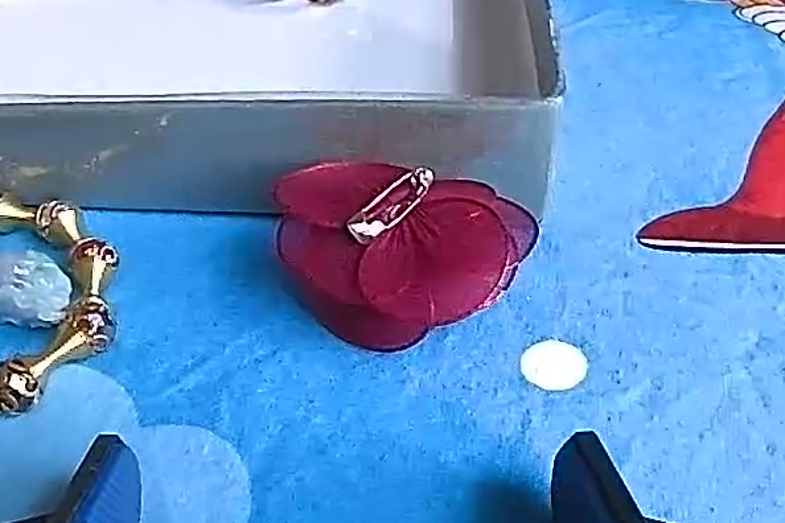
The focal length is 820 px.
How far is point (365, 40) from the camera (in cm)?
24.7
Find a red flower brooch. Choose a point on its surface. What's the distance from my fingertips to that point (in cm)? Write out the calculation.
Where the fingertips would meet: at (350, 477), depth ≈ 12.9 cm
Red flower brooch: at (406, 246), depth ≈ 14.6 cm
Ahead = object depth - fingertip depth = 14.6 - 12.9 = 1.7 cm
Right of the fingertips ≈ 1.0 cm
Down from the fingertips ≈ -3.8 cm
Distance = sqrt(ahead^2 + right^2 + down^2) = sqrt(1.7^2 + 1.0^2 + (-3.8)^2) = 4.3 cm
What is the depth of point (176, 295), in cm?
16.9
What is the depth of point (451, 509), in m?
0.127
